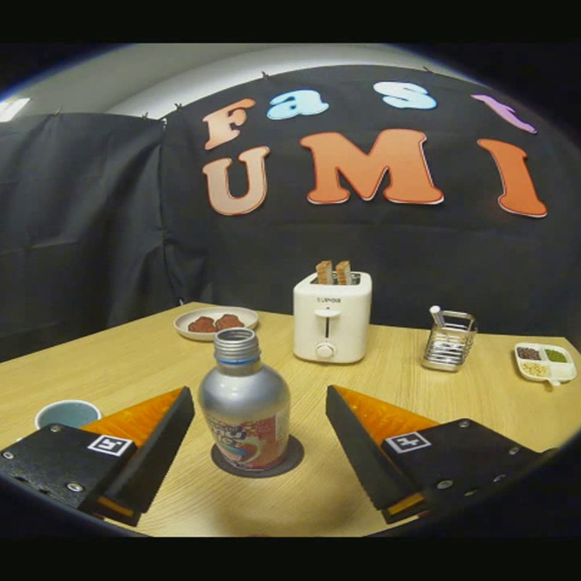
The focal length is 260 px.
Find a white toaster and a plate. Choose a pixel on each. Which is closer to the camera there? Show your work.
White toaster: at (332, 305), depth: about 37.6 cm
Plate: at (214, 311), depth: about 67.6 cm
Comparison: 37.6 < 67.6
Closer to the camera: white toaster
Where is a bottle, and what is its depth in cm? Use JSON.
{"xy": [242, 394], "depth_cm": 16.5}
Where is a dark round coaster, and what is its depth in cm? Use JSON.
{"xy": [296, 450], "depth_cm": 22.7}
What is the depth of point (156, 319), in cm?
68.7
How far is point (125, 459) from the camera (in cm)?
6.9
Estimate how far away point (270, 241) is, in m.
0.70
